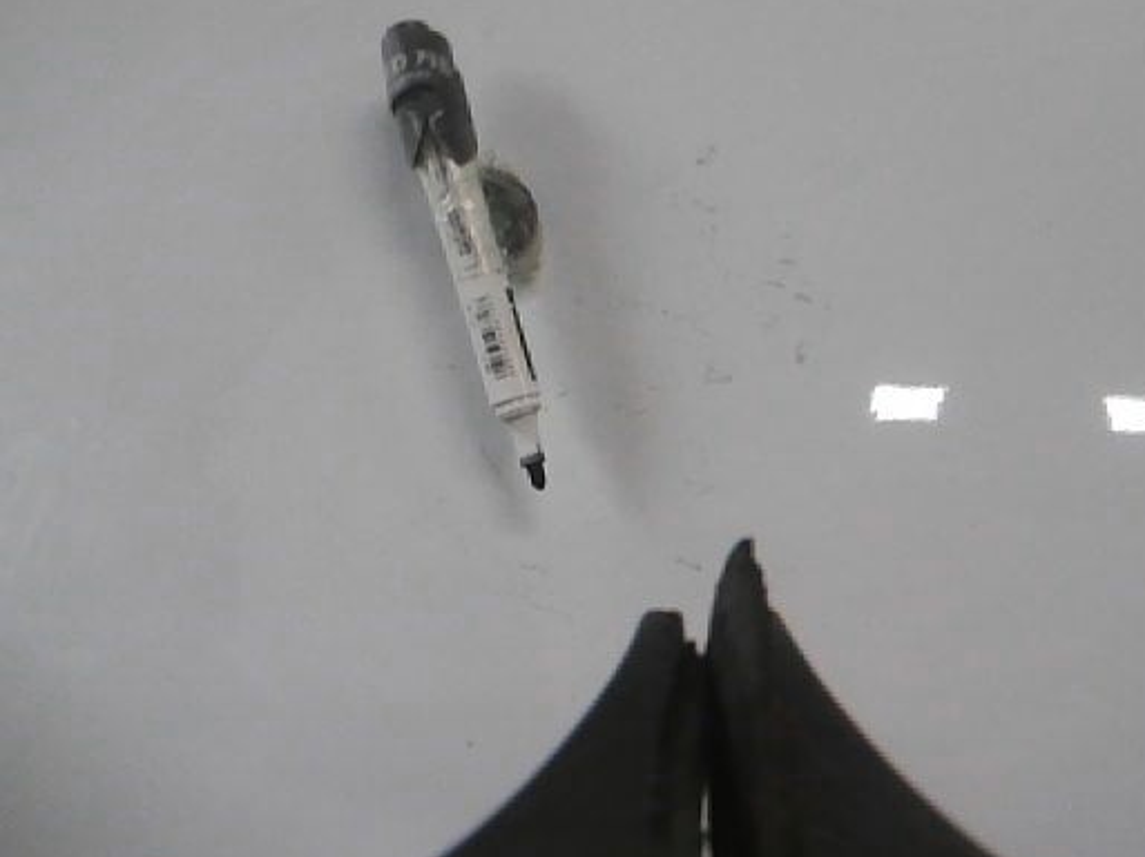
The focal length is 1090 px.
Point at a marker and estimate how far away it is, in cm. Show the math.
Location: (425, 85)
Opposite edges: (408, 20), (511, 433)
Size in the image = sqrt((511 - 408)^2 + (433 - 20)^2) = 426 px
Actual size ≈ 12.0 cm
Depth = focal length * actual size / size in the image = 1090 * 12.0 / 426 = 30.7 cm
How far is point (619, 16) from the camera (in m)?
0.335
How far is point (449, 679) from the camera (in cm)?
33.2
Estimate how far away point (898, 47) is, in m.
0.328
